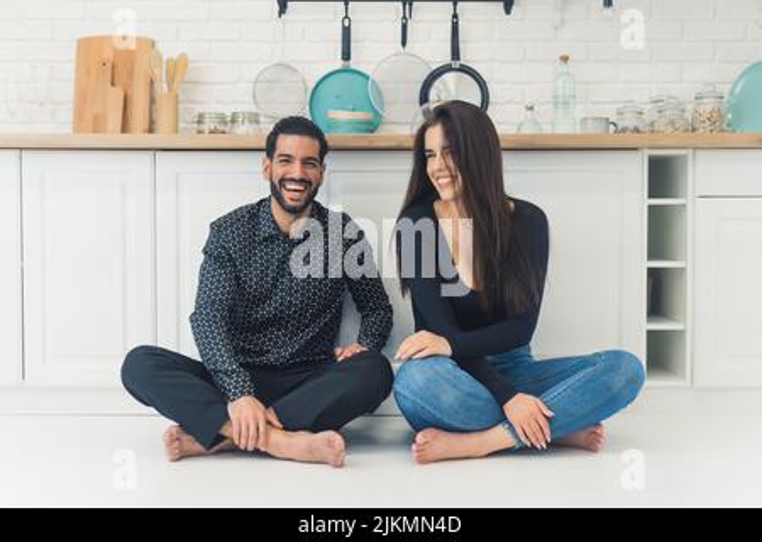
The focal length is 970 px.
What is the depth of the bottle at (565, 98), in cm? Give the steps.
Edges: (564, 54), (564, 132)
Physical size ≈ 28.5 cm
Apparent size = 132 - 54 = 78 px
Distance = focal length · physical size / apparent size = 970 · 28.5 / 78 = 354.4 cm
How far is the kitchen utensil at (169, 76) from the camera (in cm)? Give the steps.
Edges: (171, 56), (168, 90)
Physical size ≈ 11.9 cm
Apparent size = √((171 - 168)² + (90 - 56)²) = 34 px
Distance = focal length · physical size / apparent size = 970 · 11.9 / 34 = 339.5 cm
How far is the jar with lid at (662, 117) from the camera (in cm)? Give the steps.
Edges: (662, 95), (662, 133)
Physical size ≈ 13.3 cm
Apparent size = 133 - 95 = 38 px
Distance = focal length · physical size / apparent size = 970 · 13.3 / 38 = 339.5 cm
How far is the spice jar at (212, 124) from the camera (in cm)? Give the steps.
Edges: (195, 122), (229, 122)
Physical size ≈ 11.7 cm
Apparent size = 229 - 195 = 34 px
Distance = focal length · physical size / apparent size = 970 · 11.7 / 34 = 333.8 cm
